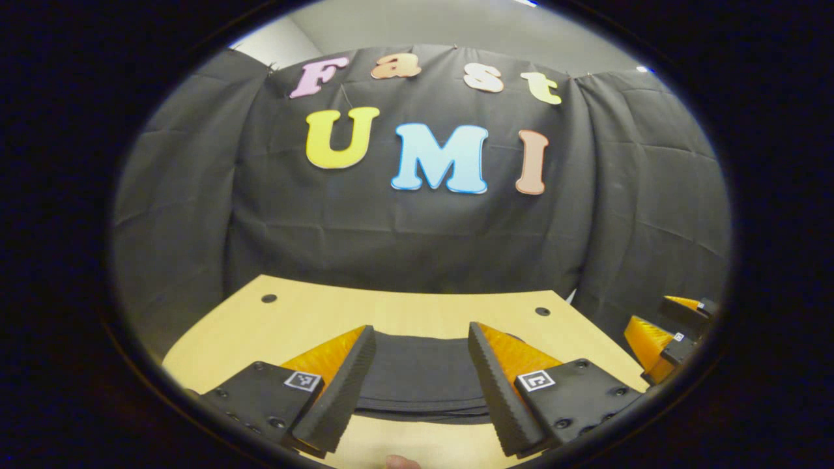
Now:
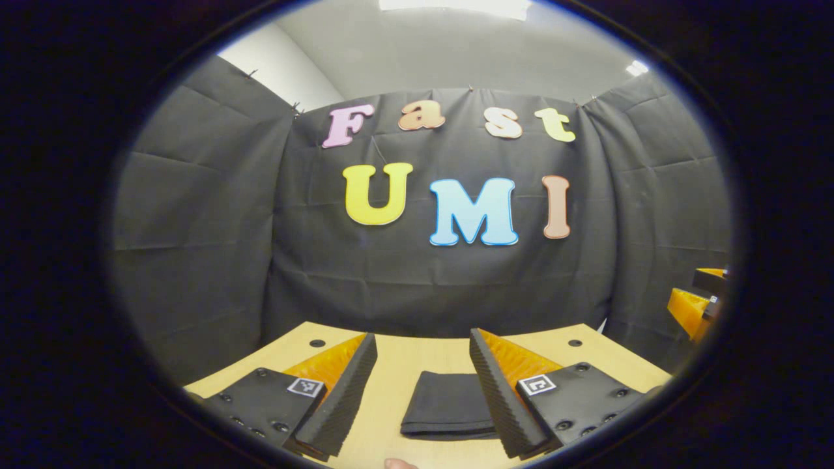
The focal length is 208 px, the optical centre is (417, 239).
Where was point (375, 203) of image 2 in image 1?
[336, 146]
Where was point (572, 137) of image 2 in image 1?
[558, 100]
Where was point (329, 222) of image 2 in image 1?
[289, 168]
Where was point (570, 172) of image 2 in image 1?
[551, 132]
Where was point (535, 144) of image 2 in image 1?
[517, 100]
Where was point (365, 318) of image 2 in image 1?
[322, 268]
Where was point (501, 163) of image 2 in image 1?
[476, 113]
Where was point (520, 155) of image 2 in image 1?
[499, 108]
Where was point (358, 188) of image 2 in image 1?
[320, 132]
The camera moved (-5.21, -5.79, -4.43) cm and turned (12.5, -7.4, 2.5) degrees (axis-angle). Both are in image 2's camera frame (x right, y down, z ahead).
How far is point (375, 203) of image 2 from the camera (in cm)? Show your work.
Same point in image 1: (336, 146)
Lens distortion: too large to triangulate
Estimated depth: about 79.6 cm
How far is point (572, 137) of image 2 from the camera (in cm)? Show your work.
Same point in image 1: (558, 100)
Lens distortion: too large to triangulate
Estimated depth: about 67.6 cm
